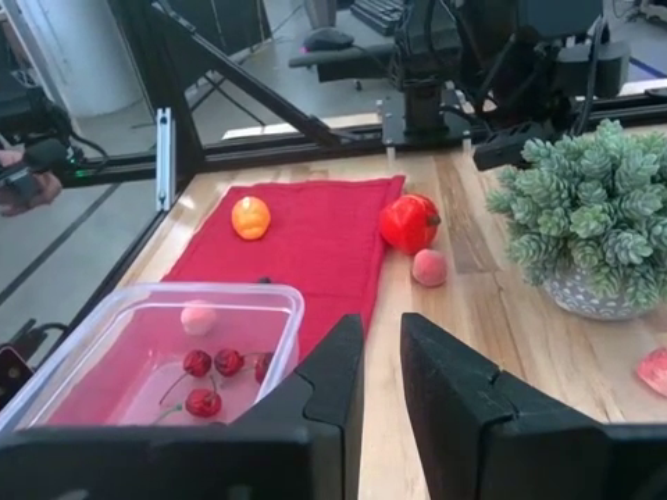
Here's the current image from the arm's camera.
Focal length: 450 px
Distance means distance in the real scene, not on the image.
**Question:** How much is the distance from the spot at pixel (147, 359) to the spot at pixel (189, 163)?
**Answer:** 15.5 in

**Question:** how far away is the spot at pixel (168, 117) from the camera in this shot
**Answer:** 25.5 in

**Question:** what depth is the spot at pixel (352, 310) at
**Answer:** 15.9 in

